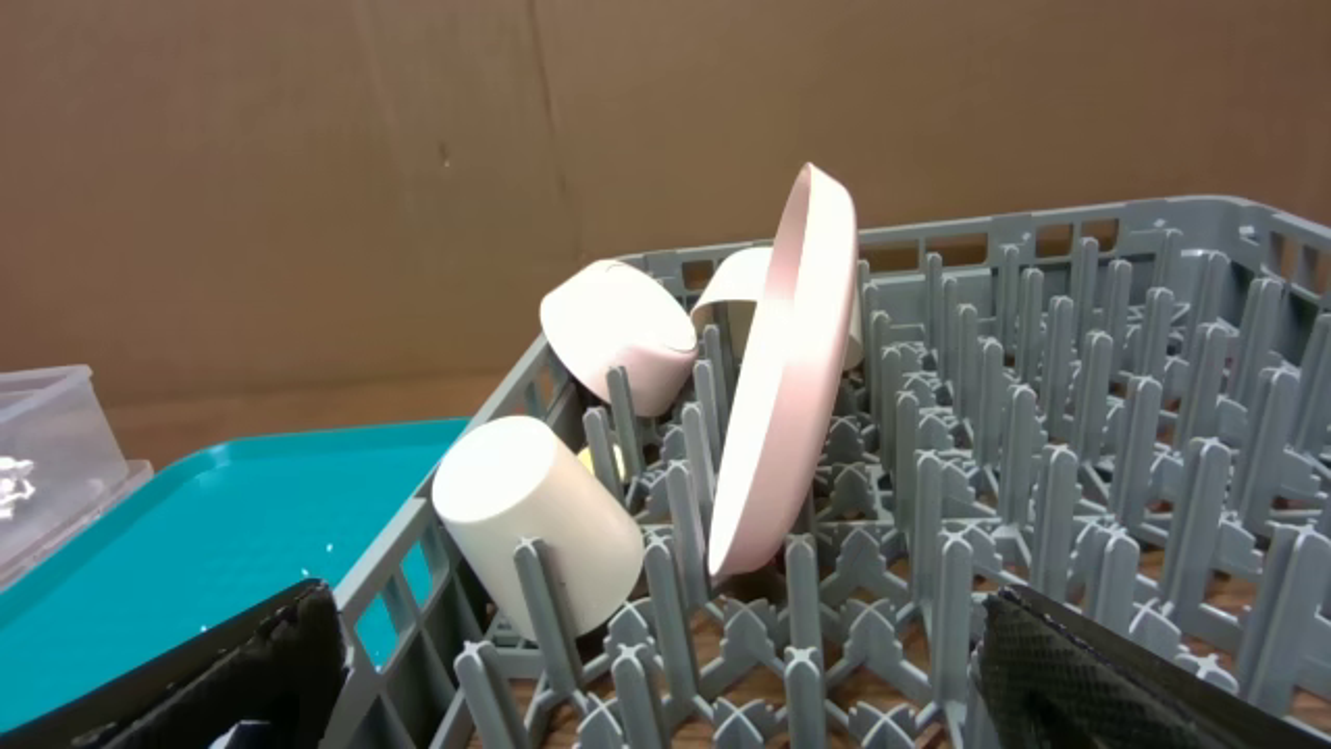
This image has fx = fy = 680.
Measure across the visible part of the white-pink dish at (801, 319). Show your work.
Actual size ~ 14.4 cm
Edge pixels: (743, 571), (835, 182)
Size in pixels = sqrt((835 - 743)**2 + (571 - 182)**2) = 400 px
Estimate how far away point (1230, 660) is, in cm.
26.7
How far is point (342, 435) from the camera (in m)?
0.56
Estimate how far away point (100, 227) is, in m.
0.65
